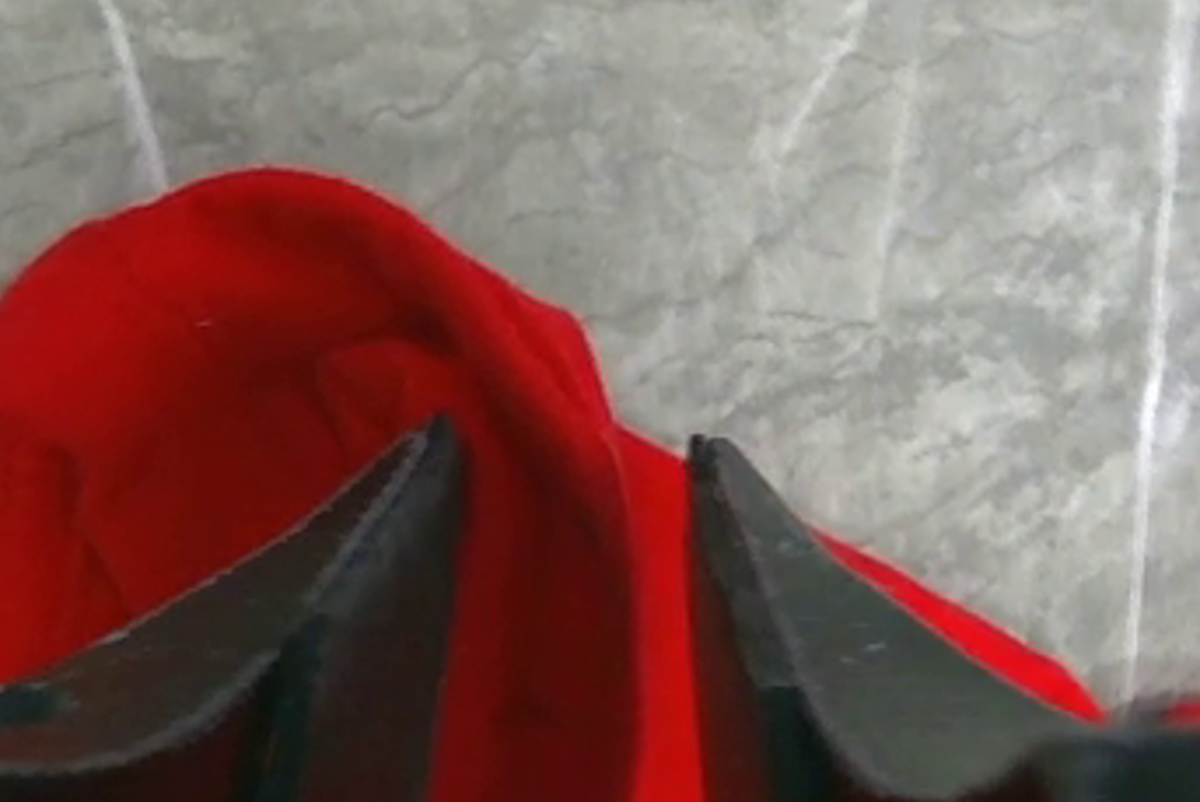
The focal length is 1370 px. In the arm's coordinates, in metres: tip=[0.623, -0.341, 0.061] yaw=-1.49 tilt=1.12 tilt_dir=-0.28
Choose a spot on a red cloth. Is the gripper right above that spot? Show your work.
Red cloth: at (222, 344)
Where the gripper would land: (507, 461)
Offset right in the picture ~ -0.031 m
Offset up in the picture ~ 0.013 m
Picture right, in the arm's axes = (cos(yaw), sin(yaw)) = (cos(-1.49), sin(-1.49)) = (0.081, -0.997)
Picture up, in the arm's axes = (-sin(yaw), cos(yaw)) = (0.997, 0.081)
Move = offset right * picture right + offset up * picture up = -0.031 * (0.081, -0.997) + 0.013 * (0.997, 0.081) = (0.010, 0.032) m
Goal = tip + move = (0.623, -0.341) + (0.010, 0.032) = (0.633, -0.309) m
Length of the move = sqrt(0.010**2 + 0.032**2) = 0.034 m
Lined up (within 0.02 m)? 0.034 >= 0.02, so no
